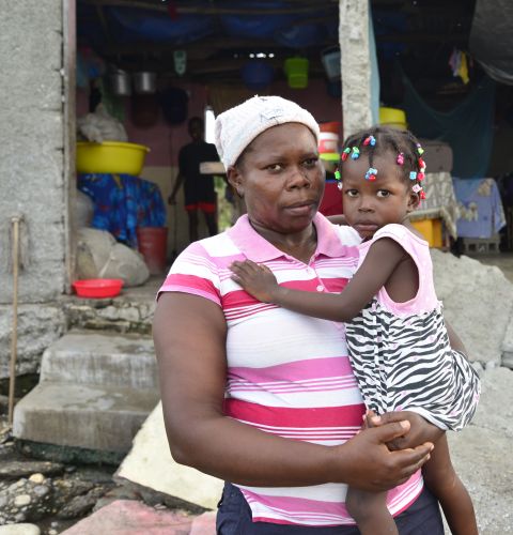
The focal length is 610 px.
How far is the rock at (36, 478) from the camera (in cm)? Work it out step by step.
Edge pixels: (29, 476), (44, 480)
Actual size ≈ 10.1 cm
Size in the image = √((44 - 29)² + (480 - 476)²) = 16 px
Distance = focal length · actual size / size in the image = 610 · 10.1 / 16 = 385.1 cm
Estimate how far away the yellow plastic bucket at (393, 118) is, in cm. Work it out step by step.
Edge pixels: (378, 115), (407, 121)
Actual size ≈ 26.7 cm
Size in the image = √((407 - 378)² + (121 - 115)²) = 30 px
Distance = focal length · actual size / size in the image = 610 · 26.7 / 30 = 542.9 cm
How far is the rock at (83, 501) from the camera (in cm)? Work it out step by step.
Edge pixels: (57, 518), (104, 488)
Actual size ≈ 33.4 cm
Size in the image = √((104 - 57)² + (518 - 488)²) = 56 px
Distance = focal length · actual size / size in the image = 610 · 33.4 / 56 = 363.8 cm
